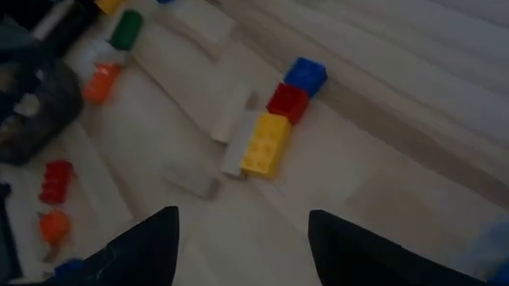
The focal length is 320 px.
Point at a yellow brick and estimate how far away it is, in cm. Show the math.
Position in the image: (271, 128)
Edges: (256, 174), (277, 114)
Apparent size = sqrt((277 - 256)^2 + (174 - 114)^2) = 64 px
Actual size ≈ 6.6 cm
Distance = focal length * actual size / apparent size = 320 * 6.6 / 64 = 33.0 cm
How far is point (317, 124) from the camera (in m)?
0.324
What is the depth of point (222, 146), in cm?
36.9
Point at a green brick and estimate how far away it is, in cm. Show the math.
Position in the image: (130, 23)
Edges: (117, 49), (136, 11)
Apparent size = sqrt((136 - 117)^2 + (49 - 11)^2) = 42 px
Actual size ≈ 7.2 cm
Distance = focal length * actual size / apparent size = 320 * 7.2 / 42 = 54.9 cm
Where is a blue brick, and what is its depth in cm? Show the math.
Position in the image: (306, 76)
Edges: (291, 67), (322, 84)
Apparent size = sqrt((322 - 291)^2 + (84 - 67)^2) = 35 px
Actual size ≈ 3.7 cm
Distance = focal length * actual size / apparent size = 320 * 3.7 / 35 = 33.8 cm
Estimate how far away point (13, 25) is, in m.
0.855
